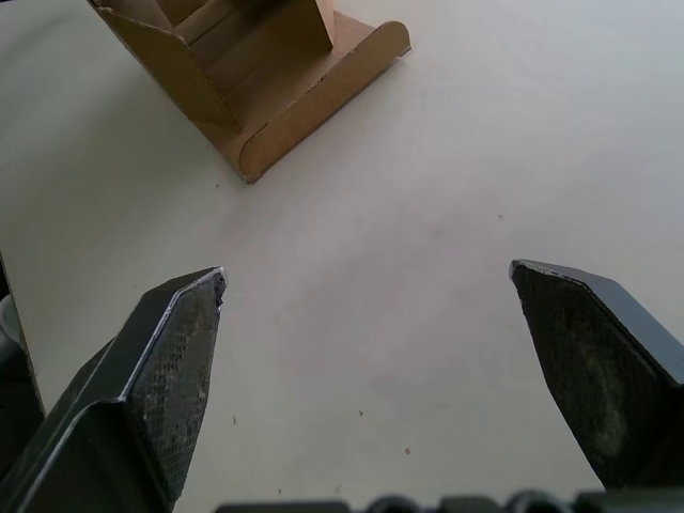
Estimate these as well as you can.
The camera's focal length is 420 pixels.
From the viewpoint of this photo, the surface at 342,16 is 21.5 cm away.
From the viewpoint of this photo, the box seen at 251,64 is 22.0 cm away.
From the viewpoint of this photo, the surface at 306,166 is 17.9 cm away.
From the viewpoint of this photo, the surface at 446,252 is 13.8 cm away.
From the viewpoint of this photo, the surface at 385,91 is 18.6 cm away.
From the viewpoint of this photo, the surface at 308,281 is 14.7 cm away.
